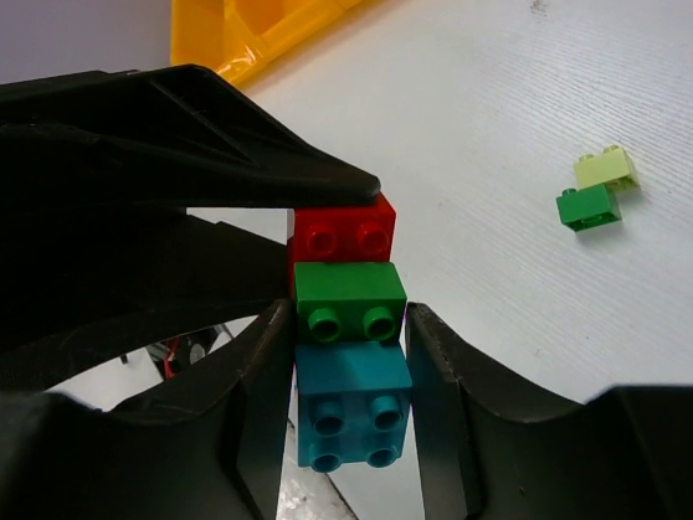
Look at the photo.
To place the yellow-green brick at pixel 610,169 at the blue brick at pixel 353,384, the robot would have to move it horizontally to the left in the image.
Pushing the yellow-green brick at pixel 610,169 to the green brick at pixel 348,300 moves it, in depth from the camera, closer
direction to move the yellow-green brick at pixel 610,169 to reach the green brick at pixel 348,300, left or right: left
